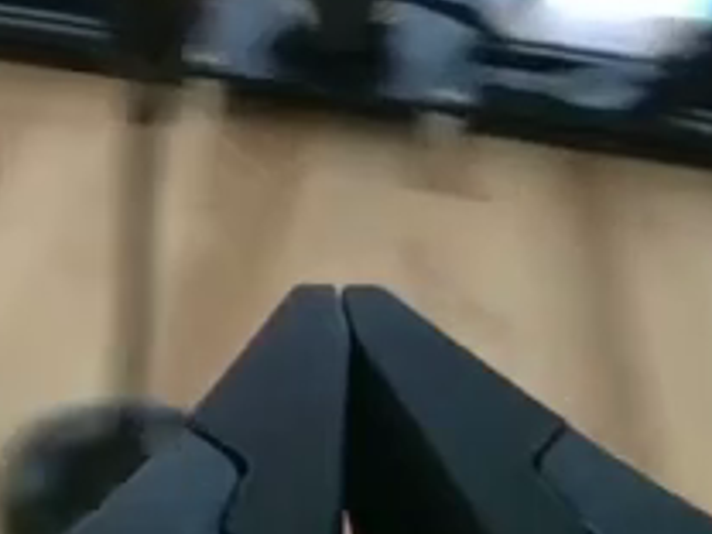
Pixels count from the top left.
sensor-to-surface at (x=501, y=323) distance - 17 inches
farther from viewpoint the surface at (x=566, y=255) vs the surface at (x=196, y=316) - the surface at (x=566, y=255)
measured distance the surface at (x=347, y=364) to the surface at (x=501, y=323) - 13 inches
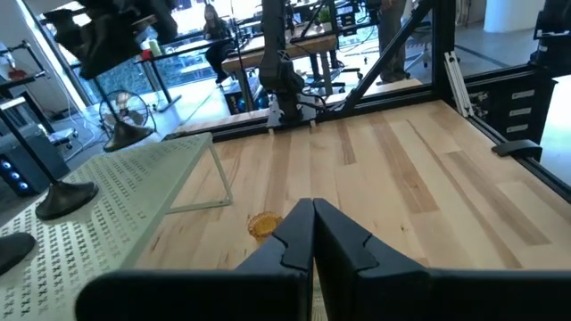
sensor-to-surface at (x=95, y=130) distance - 164 inches
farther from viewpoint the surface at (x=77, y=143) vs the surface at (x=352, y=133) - the surface at (x=77, y=143)
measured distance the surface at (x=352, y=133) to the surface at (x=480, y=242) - 15 inches
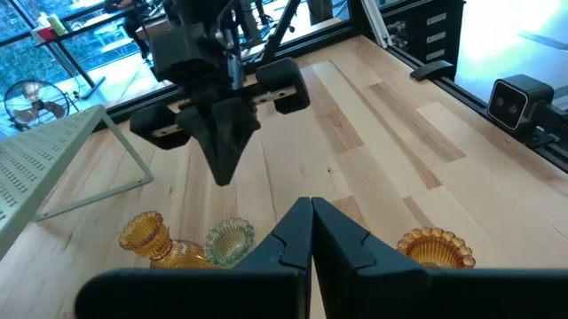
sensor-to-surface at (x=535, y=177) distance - 11 inches
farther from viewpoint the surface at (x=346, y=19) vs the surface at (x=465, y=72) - the surface at (x=465, y=72)
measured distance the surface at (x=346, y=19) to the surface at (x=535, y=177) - 22 inches
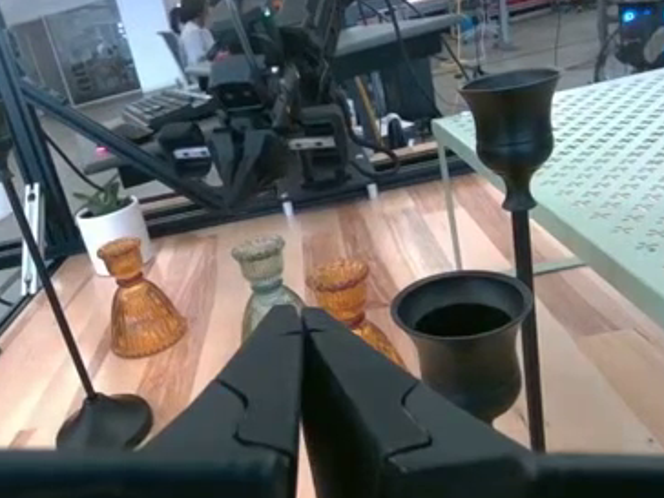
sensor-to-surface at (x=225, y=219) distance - 29 inches
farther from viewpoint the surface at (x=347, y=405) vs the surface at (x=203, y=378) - the surface at (x=203, y=378)
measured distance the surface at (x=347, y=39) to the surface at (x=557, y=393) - 38 inches
